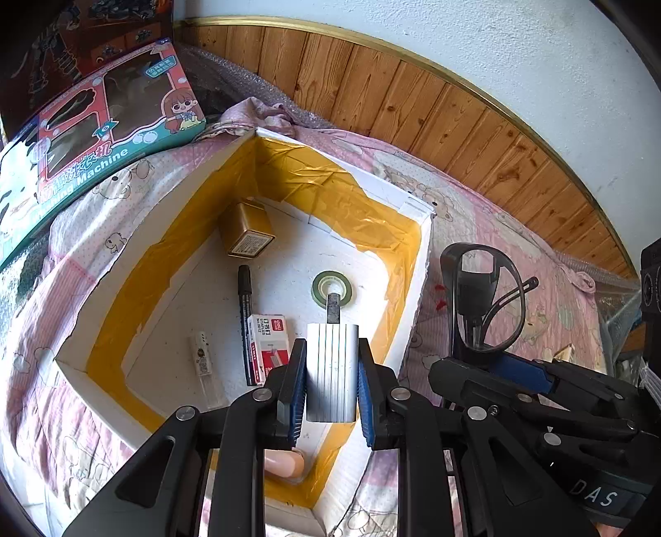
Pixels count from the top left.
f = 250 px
Is there a white foam box in this image?

Yes

Compute the depth of point (341, 143) in camera coordinates. Answer in cm.

47.3 centimetres

What is the distance between the camera and point (439, 410) (cm)?

7.3 centimetres

Is there a wood-panelled wall in view?

Yes

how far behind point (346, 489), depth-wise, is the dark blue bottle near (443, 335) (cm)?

Not found

How far into the scene is the gold box, counting from the camera (cm)?

25.3 centimetres

